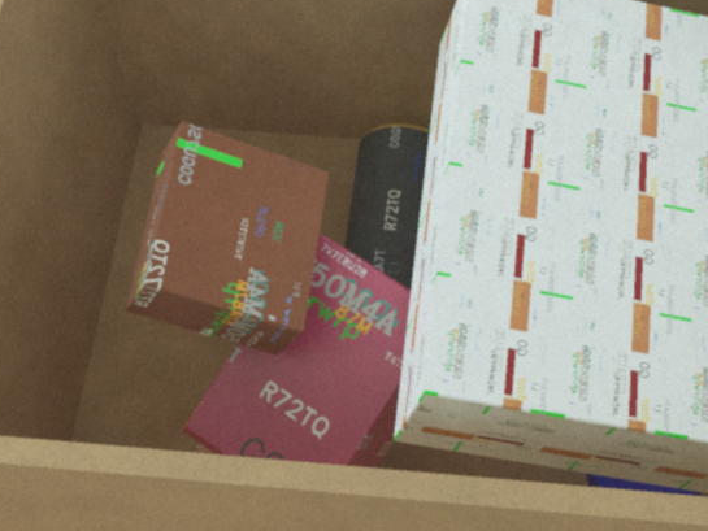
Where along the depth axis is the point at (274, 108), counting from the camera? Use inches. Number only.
31.6
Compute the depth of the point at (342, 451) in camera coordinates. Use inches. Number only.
24.1
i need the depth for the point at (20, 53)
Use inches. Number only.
25.0
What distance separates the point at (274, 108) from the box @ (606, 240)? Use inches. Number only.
11.5
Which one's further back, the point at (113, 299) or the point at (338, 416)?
point at (113, 299)
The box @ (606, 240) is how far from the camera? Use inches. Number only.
22.3
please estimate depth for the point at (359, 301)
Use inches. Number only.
24.4
